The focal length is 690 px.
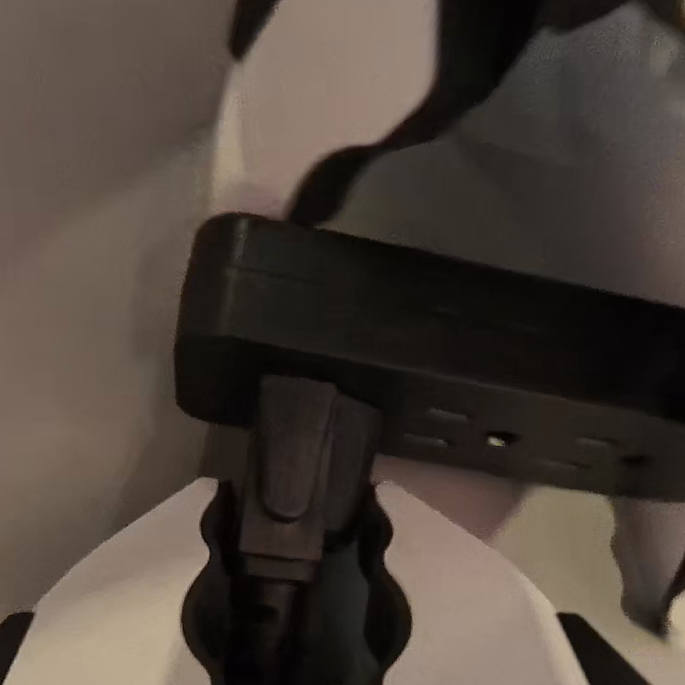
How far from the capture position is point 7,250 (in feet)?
0.585

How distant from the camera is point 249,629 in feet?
0.359

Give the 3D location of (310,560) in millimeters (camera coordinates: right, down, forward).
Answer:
(-5, 37, 110)

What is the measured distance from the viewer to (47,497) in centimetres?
14.5

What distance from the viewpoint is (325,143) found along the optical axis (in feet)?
0.405

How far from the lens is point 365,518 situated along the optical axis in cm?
12.3

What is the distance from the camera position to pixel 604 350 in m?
0.122

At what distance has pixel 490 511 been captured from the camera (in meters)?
0.152

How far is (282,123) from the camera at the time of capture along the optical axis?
12.7cm

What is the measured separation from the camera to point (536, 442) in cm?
13.1
